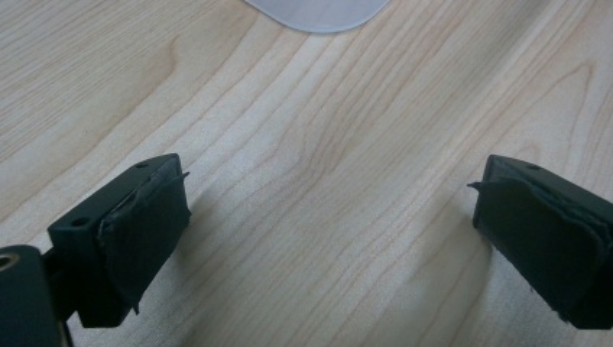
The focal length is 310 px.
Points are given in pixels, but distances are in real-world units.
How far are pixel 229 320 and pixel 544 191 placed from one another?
0.084 metres

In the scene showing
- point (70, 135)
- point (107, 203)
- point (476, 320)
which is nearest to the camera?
point (107, 203)

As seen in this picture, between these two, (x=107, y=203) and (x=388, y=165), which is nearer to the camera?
(x=107, y=203)

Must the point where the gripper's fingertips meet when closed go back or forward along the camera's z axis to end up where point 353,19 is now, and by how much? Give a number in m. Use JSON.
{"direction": "forward", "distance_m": 0.019}

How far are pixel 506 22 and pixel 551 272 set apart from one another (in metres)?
0.112

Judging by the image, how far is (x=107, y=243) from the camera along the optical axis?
58mm

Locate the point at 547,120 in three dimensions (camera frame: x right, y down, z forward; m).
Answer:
(0.087, -0.019, 0.112)

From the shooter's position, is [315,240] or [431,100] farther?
[431,100]

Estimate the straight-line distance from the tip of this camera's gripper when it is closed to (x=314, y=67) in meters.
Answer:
0.045

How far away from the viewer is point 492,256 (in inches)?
3.68

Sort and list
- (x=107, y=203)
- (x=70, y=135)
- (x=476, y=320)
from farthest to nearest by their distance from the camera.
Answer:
(x=70, y=135)
(x=476, y=320)
(x=107, y=203)

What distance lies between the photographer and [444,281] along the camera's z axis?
91 mm

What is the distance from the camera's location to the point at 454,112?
114mm

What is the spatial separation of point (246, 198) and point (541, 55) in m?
0.128

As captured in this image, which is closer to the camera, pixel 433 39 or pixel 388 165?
pixel 388 165

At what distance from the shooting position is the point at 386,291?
0.294ft

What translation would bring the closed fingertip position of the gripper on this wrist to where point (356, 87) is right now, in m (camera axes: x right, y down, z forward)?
(0.009, -0.034, 0.006)

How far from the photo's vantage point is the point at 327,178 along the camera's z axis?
10.3 centimetres

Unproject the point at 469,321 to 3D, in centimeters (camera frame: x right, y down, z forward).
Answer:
(4.5, 4.1, 8.6)

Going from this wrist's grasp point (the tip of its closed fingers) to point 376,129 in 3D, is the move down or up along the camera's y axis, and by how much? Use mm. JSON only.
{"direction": "up", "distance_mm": 18}

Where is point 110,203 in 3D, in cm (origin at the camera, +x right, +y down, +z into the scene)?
(-4.0, 0.6, 6.3)

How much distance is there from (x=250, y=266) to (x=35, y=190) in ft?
0.249

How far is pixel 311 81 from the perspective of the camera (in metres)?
0.118

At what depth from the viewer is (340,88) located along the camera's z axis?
11.7 centimetres

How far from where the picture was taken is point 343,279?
91 mm

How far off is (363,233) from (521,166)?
4.5 cm

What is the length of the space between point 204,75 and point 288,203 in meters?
0.061
